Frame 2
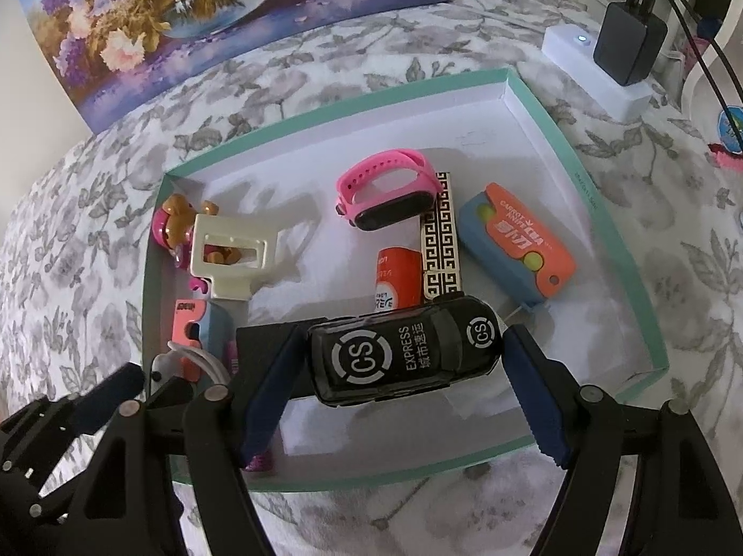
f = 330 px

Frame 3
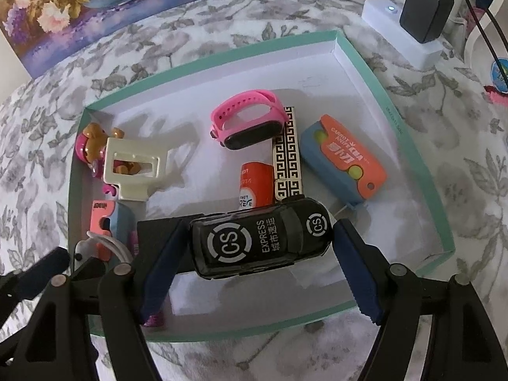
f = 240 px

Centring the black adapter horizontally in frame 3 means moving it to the left.
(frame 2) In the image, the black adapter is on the right.
